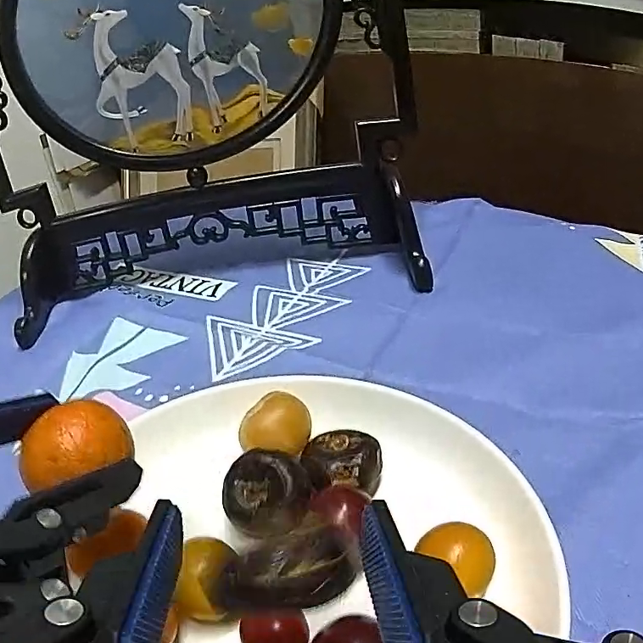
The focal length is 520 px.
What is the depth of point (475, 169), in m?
1.001
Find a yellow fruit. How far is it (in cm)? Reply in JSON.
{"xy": [276, 422], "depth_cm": 26.2}
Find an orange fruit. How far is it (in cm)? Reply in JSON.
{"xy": [79, 438], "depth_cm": 17.2}
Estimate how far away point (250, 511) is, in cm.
23.9
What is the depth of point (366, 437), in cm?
26.3
